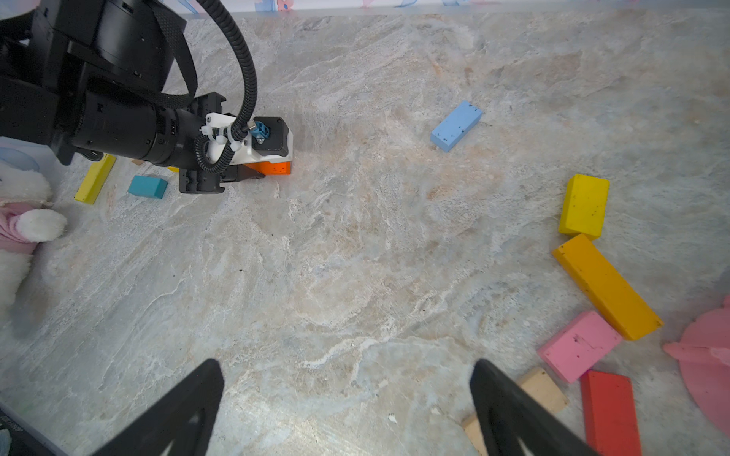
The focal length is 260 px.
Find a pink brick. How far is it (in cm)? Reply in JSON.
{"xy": [581, 344], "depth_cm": 23.4}
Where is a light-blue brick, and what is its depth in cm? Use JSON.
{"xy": [462, 119], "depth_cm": 32.7}
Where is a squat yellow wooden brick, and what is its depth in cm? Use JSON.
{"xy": [95, 179], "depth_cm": 44.4}
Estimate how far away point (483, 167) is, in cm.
31.8
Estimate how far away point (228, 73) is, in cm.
47.2
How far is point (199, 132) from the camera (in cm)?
26.7
